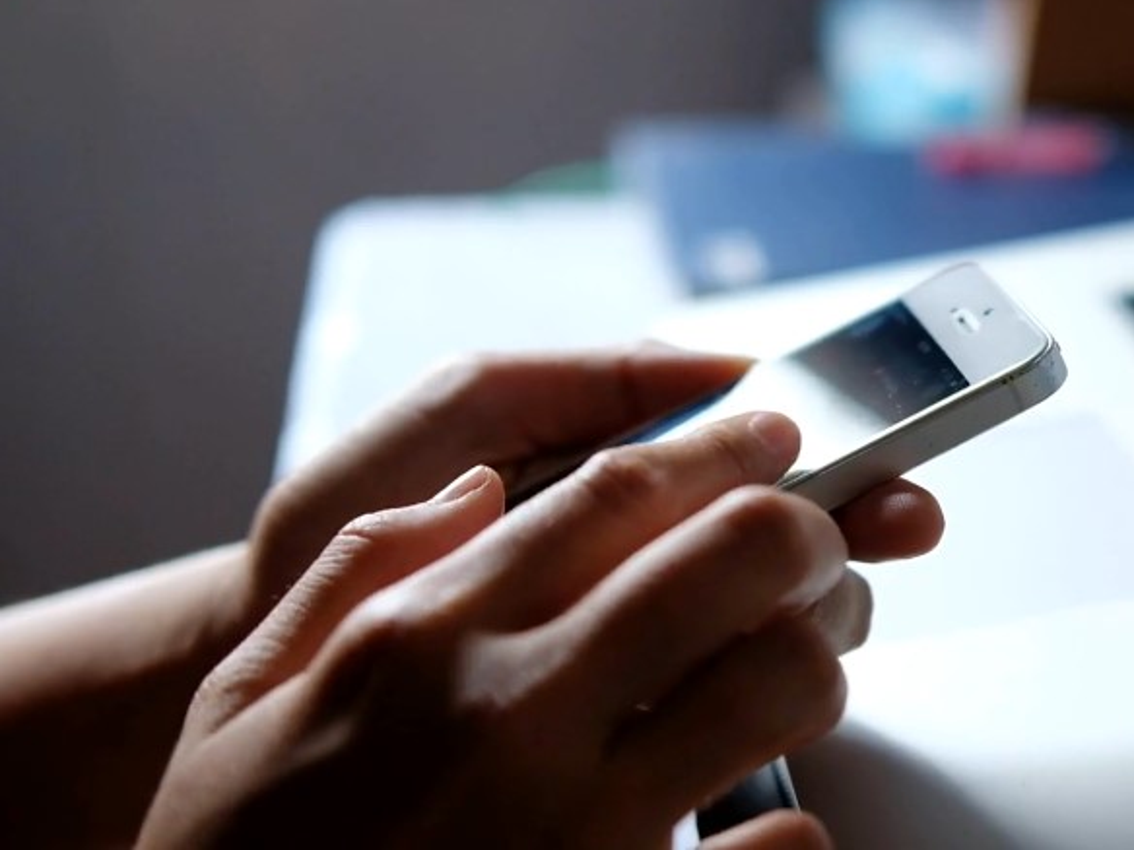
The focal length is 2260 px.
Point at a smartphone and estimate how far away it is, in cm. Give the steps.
Location: (890, 385)
Edge pixels: (513, 497), (1049, 334)
Size in pixels = sqrt((1049 - 513)^2 + (497 - 334)^2) = 560 px
True size ≈ 10.5 cm
Depth = focal length * true size / size in pixels = 2260 * 10.5 / 560 = 42.4 cm
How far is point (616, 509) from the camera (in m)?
0.370
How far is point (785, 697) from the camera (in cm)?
36.4
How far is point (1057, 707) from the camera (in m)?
0.402
